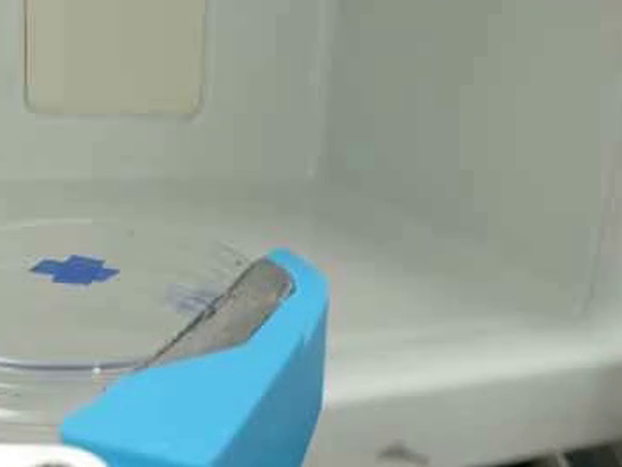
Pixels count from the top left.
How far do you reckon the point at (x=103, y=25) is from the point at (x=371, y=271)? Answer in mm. roughly 213mm
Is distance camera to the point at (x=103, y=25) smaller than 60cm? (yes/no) yes
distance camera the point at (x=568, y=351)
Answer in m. roughly 0.258m
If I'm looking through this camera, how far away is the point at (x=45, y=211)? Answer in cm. roughly 38.2cm
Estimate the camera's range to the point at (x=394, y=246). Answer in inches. roughly 14.0in
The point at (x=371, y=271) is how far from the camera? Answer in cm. roughly 32.3cm
